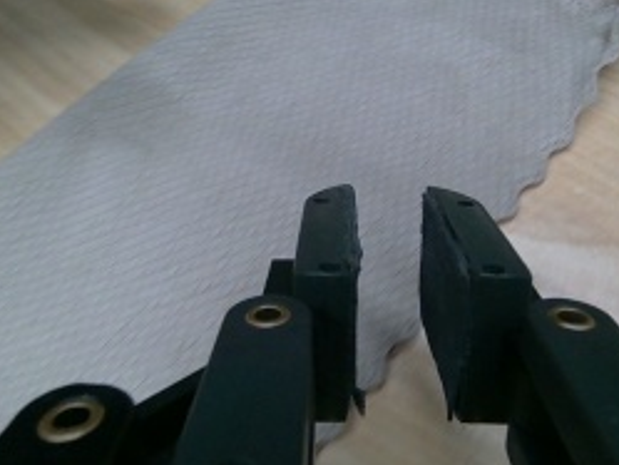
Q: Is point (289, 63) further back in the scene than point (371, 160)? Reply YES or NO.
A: YES.
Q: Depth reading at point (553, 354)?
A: 2.5 inches.
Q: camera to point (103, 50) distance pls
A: 7.5 inches.
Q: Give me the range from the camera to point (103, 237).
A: 6.0 inches.
